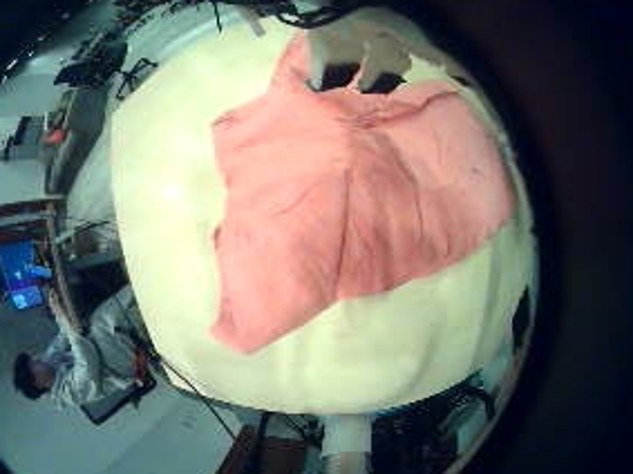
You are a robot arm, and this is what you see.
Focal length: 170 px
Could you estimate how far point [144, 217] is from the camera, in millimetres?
Looks like 186 millimetres.
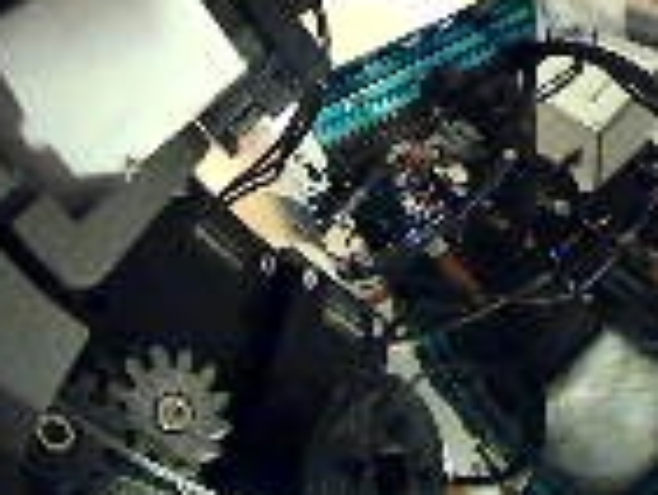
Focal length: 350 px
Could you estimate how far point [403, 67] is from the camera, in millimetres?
Looks like 345 millimetres.
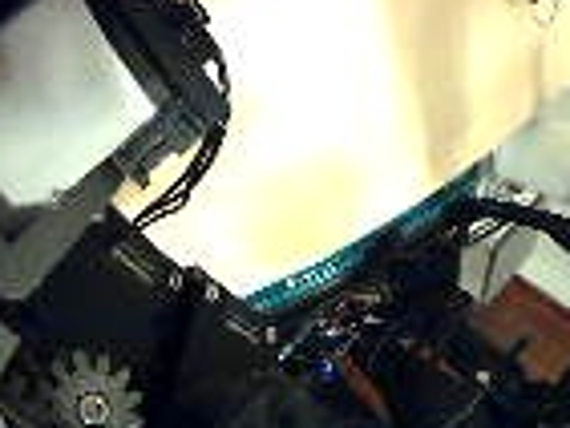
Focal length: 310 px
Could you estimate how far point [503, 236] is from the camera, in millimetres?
Looks like 1008 millimetres.
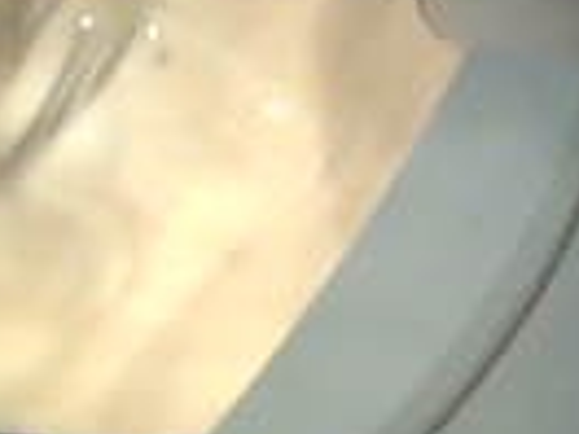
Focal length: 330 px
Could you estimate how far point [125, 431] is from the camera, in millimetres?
Looks like 291 millimetres.
